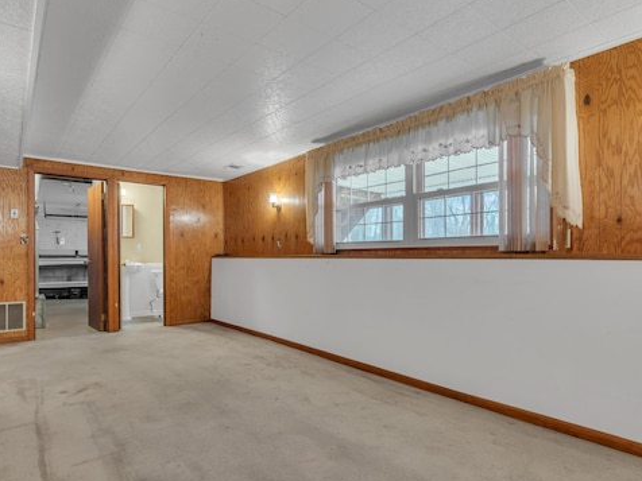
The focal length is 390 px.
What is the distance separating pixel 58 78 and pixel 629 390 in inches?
161

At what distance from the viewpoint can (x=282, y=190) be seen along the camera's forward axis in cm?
532

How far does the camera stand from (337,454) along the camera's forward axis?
2022 millimetres

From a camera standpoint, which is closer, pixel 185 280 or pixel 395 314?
pixel 395 314

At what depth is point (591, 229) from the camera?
2.51 meters

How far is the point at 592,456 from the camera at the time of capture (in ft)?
6.63

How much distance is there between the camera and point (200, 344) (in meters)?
4.63

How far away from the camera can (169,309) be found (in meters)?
5.89

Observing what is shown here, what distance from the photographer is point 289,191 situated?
5.21m

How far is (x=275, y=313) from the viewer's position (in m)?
4.80

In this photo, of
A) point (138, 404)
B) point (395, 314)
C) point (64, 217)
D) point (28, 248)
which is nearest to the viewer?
point (138, 404)

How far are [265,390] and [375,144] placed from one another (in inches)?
96.3

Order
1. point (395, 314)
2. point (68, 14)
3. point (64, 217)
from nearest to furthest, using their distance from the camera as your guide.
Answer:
point (68, 14), point (395, 314), point (64, 217)

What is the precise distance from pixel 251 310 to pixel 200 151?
2.15m

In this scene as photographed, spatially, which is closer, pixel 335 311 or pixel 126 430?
pixel 126 430

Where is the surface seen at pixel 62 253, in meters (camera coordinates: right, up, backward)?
(-6.63, -0.36, -9.99)

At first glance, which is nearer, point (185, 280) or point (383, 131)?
point (383, 131)

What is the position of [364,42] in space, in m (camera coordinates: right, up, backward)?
(0.27, 1.21, -2.45)

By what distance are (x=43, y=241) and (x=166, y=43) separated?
9660 millimetres

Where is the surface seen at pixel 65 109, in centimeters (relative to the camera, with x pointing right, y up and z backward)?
(-220, 112, -340)

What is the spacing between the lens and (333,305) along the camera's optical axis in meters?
3.96

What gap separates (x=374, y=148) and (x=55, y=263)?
8895mm

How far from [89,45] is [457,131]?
2.59m
